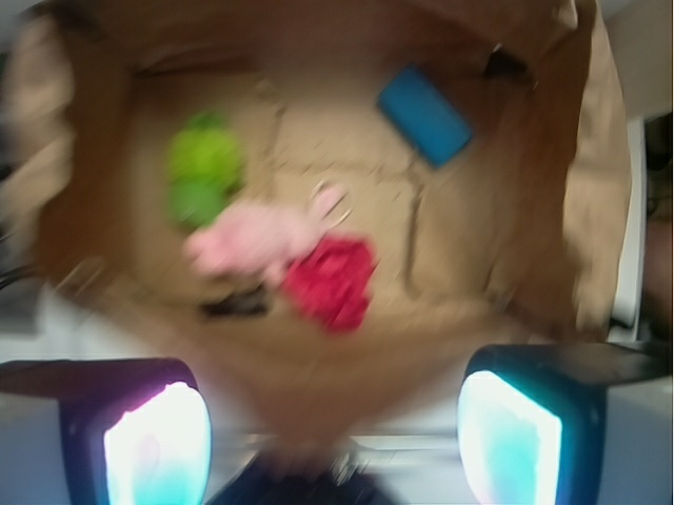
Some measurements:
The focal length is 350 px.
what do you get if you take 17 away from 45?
28
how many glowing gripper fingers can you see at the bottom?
there are two glowing gripper fingers.
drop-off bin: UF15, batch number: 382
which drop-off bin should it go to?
it should go to bin UF15.
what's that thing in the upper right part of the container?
a blue rectangular block
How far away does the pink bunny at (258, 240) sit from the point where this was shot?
24.9cm.
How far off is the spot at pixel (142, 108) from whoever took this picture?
25.6cm.
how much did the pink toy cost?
can't tell from the photo
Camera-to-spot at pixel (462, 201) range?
25.8cm.
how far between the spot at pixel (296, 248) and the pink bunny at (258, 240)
2.8cm.
